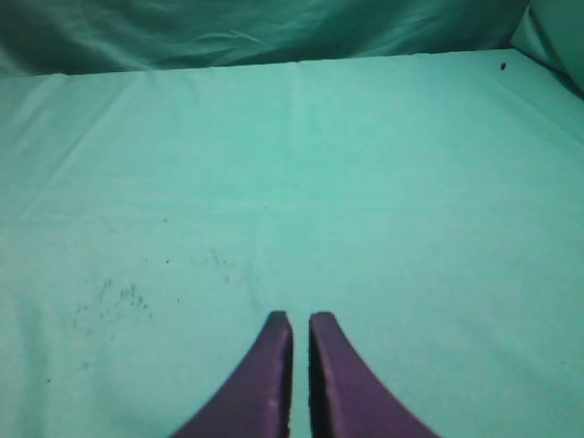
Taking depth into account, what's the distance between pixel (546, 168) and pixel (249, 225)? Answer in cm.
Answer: 27.3cm.
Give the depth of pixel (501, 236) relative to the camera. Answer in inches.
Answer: 14.1in.
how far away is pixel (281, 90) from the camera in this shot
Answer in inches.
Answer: 24.0in.
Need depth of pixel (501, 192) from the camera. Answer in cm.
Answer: 40.2cm.
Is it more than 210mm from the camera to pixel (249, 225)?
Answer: Yes.
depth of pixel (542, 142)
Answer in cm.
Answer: 46.4cm.
